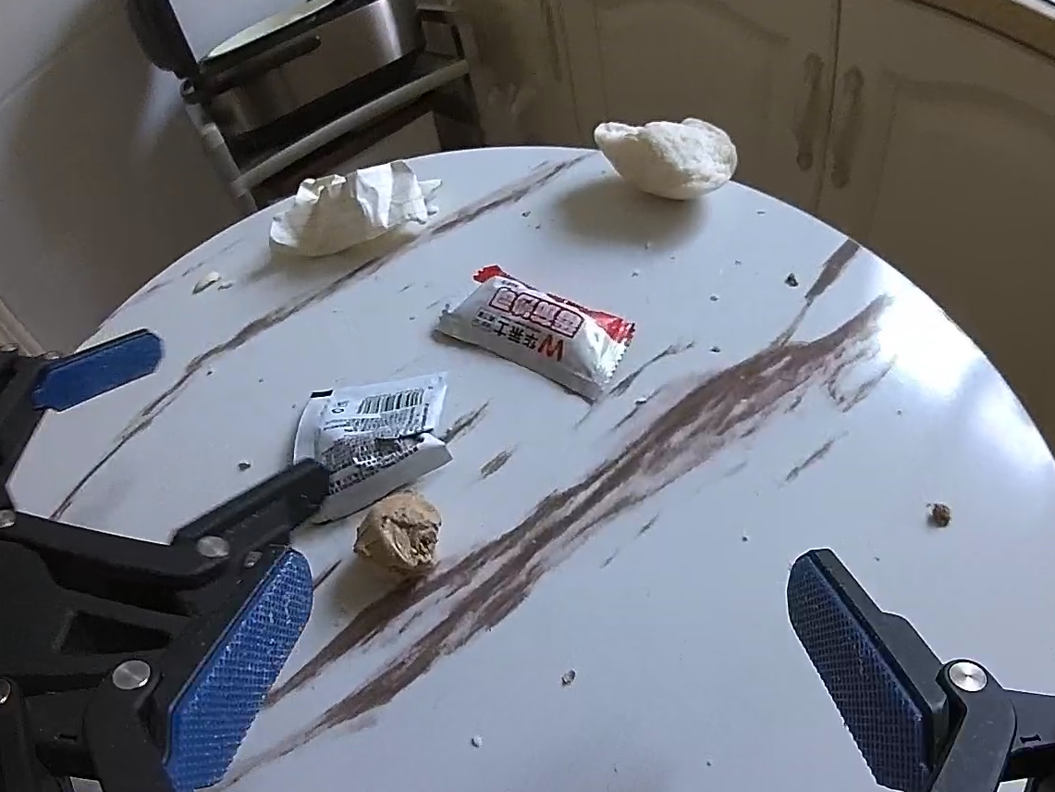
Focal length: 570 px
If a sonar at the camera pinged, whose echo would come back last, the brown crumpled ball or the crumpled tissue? The crumpled tissue.
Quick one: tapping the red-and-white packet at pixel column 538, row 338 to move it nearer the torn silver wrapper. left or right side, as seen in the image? Right.
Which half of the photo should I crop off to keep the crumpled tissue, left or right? Right.
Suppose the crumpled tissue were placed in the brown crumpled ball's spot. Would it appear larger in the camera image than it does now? Yes.
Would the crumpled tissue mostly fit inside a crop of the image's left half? Yes.
